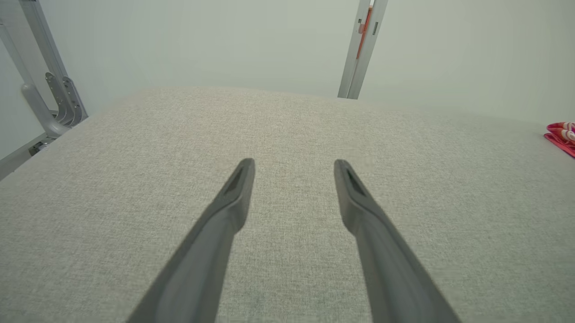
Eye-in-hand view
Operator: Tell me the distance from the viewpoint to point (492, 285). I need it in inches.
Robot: 7.0 in.
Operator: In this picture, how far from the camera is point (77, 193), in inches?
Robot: 8.1 in.
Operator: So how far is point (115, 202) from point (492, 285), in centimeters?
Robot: 34.7 cm.
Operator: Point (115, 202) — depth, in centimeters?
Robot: 20.2 cm.
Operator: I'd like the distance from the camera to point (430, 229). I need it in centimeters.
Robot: 21.1 cm.
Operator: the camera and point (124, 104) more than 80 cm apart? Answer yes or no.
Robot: No.
